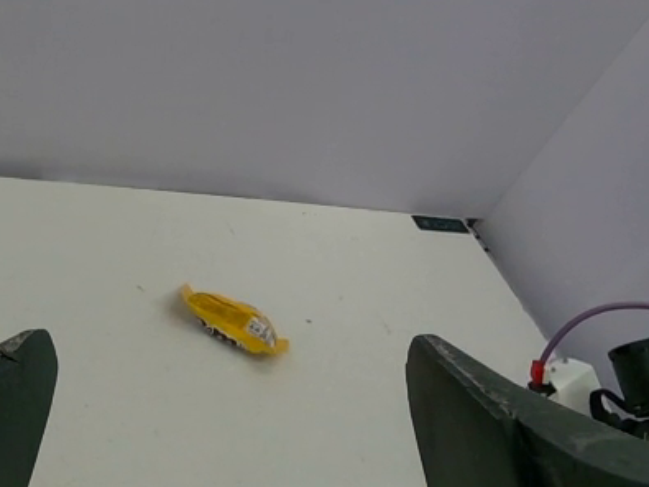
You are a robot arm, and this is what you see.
[request] The spot at [436, 402] from the spot at [248, 66], distance? (Unit: cm) Format: JSON
[reply] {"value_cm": 67.7}
[request] What is the direct line distance between the spot at [0, 166] and the spot at [138, 97]? (Unit: cm) Format: JSON
[reply] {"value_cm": 18.4}
[request] The spot at [603, 104]: less than 150 centimeters from camera? Format: JSON
[reply] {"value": true}
[request] Which is nearer in depth, the spot at [248, 66] or the spot at [436, 402]? Format: JSON
[reply] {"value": "spot at [436, 402]"}
[request] I want to know how far the spot at [138, 97] is from the camera. (Unit: cm) Format: JSON
[reply] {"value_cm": 73.0}
